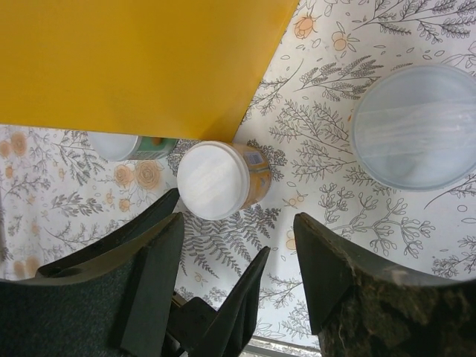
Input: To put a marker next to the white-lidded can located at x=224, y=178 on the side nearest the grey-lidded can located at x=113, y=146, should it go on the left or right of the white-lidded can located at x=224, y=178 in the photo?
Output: Left
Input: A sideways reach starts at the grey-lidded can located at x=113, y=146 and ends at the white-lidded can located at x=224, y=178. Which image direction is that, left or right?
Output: Right
